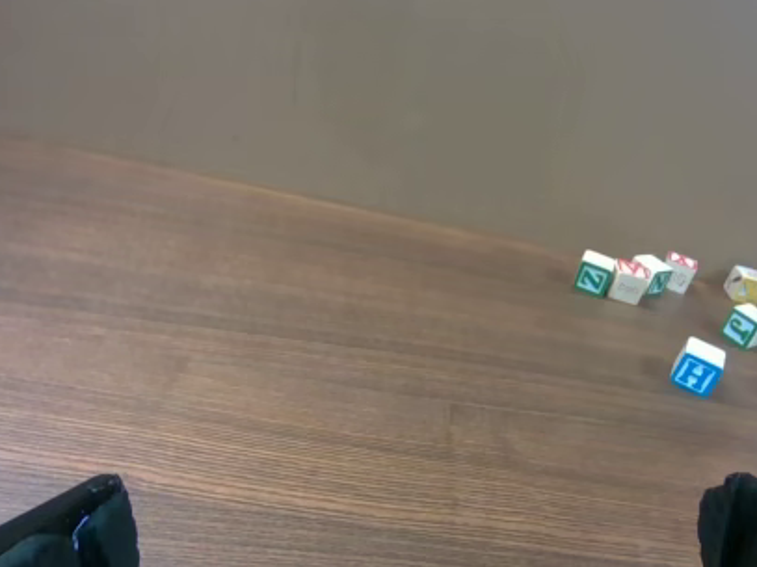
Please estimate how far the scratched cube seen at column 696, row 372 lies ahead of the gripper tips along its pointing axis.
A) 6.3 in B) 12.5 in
B)

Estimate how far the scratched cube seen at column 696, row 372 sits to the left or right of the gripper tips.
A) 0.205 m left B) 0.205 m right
B)

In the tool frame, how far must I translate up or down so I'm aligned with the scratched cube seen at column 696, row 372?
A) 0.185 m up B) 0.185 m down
B)

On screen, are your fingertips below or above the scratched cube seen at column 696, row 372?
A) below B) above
A)

